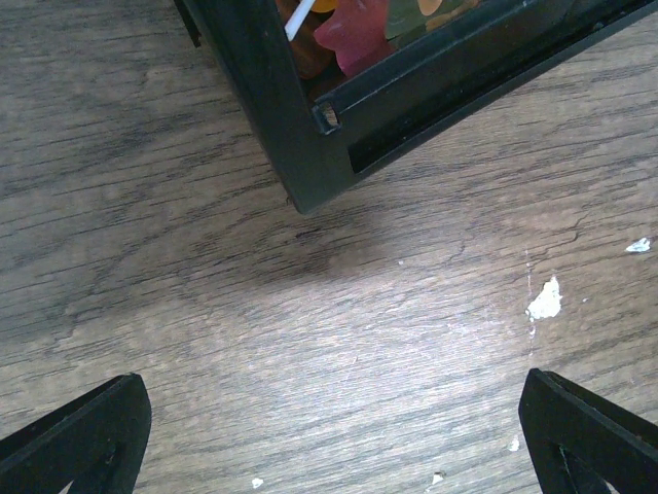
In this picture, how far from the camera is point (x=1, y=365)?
Estimated at 117 millimetres.
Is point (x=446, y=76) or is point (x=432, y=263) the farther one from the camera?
Point (x=432, y=263), it's more distant.
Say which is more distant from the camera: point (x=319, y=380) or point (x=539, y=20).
The farther one is point (x=319, y=380).
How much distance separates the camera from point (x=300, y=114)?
Its depth is about 68 millimetres.
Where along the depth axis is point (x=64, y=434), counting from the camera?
Its depth is about 66 millimetres.
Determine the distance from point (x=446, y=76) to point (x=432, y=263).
Around 66 millimetres.
